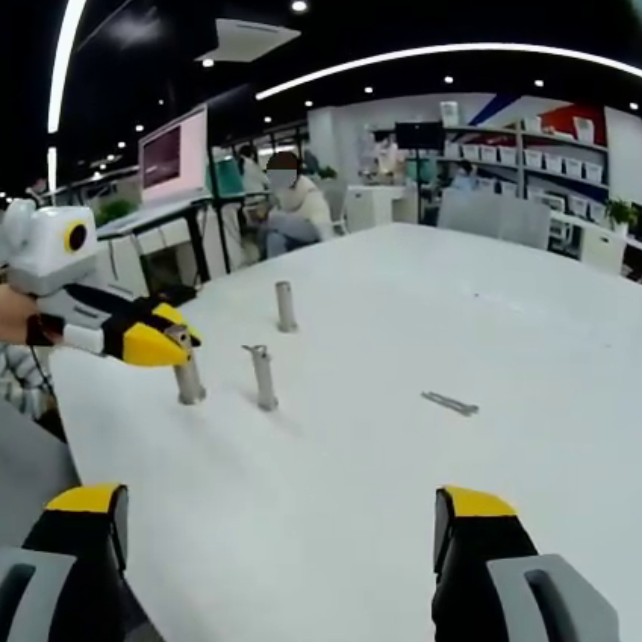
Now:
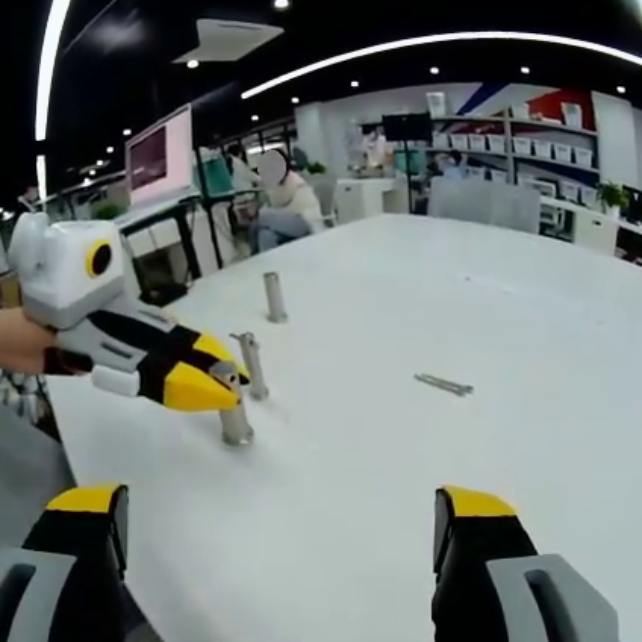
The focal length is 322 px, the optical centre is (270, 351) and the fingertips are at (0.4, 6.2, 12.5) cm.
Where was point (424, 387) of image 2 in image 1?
[430, 405]
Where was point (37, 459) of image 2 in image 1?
[41, 459]
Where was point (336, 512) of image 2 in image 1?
[339, 522]
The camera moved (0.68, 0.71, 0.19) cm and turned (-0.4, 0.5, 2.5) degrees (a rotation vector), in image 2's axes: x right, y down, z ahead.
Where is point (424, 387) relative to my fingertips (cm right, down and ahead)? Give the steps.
Same point in image 1: (430, 405)
Lens distortion: too large to triangulate
Depth by eye ≈ 26.4 cm
Right of the camera ≈ 13.9 cm
Down from the camera ≈ 3.3 cm
From the fingertips = (right, down, depth) − fingertips = (13.9, 3.3, 26.4) − (0.4, 6.2, 12.5) = (13.5, -2.9, 13.9) cm
Would closing now pinch that exact spot? no
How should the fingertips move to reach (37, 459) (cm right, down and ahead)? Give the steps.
Same point in image 1: (41, 459)
Lens distortion: too large to triangulate
Depth by eye ≈ 23.2 cm
Right of the camera ≈ -22.0 cm
Down from the camera ≈ 10.3 cm
From the fingertips = (right, down, depth) − fingertips = (-22.0, 10.3, 23.2) − (0.4, 6.2, 12.5) = (-22.4, 4.1, 10.7) cm
Would closing now pinch that exact spot? no
